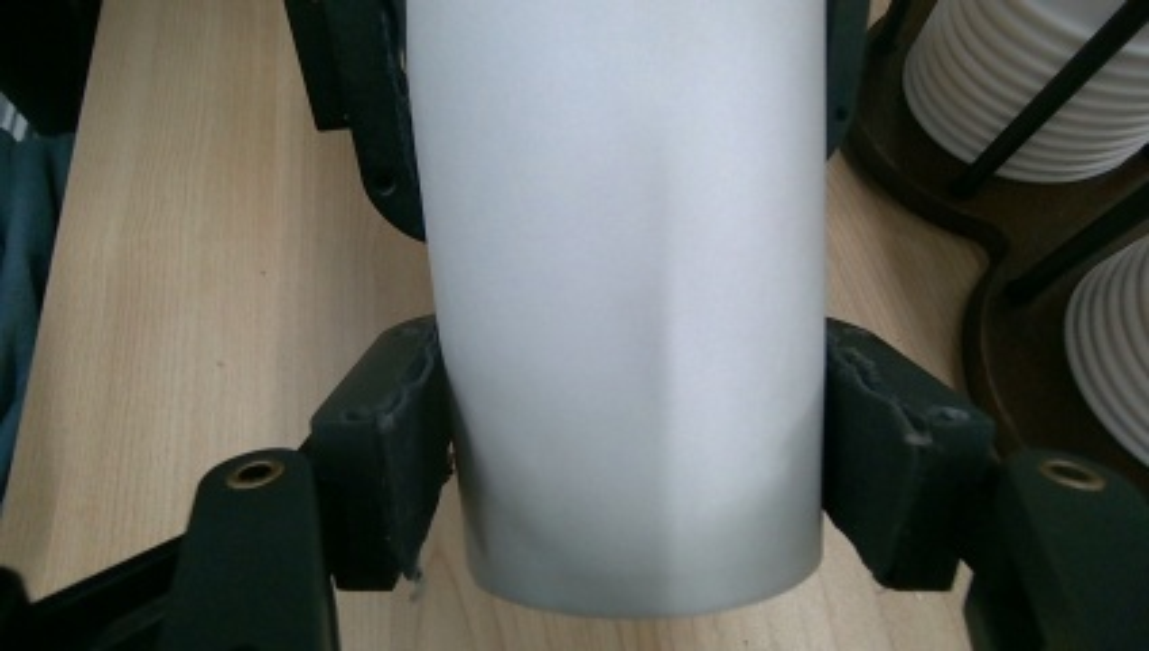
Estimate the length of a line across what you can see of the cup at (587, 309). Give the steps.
True size ≈ 5.2 cm
Edges: (437, 309), (822, 309)
Size in the image = 822 − 437 = 385 px
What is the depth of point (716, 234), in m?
0.069
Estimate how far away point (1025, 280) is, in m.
0.164
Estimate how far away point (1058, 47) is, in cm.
14.8
